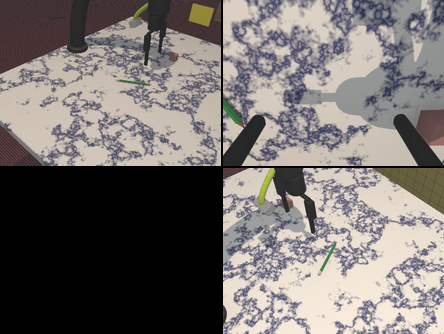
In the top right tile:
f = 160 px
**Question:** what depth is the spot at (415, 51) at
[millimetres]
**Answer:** 159 mm

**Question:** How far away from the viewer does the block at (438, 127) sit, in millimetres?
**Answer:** 166 mm

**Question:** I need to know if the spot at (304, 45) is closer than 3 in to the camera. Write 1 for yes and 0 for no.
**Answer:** 0

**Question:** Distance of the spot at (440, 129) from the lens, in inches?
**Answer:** 6.6 in

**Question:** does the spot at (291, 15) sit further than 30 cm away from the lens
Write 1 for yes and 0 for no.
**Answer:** 0

